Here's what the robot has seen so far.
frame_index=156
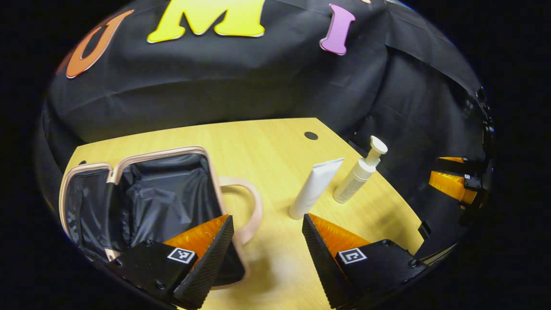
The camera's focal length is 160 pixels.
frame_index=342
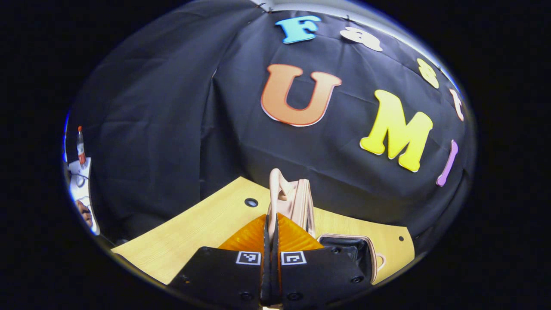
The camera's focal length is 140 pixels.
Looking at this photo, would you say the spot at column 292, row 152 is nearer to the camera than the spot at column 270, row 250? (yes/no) No
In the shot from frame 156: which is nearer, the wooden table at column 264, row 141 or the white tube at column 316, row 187 The white tube
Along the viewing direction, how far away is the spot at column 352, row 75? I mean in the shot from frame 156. 52.6 cm
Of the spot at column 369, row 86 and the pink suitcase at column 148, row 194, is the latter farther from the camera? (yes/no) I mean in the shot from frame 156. No
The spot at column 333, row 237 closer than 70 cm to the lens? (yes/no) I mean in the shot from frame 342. Yes
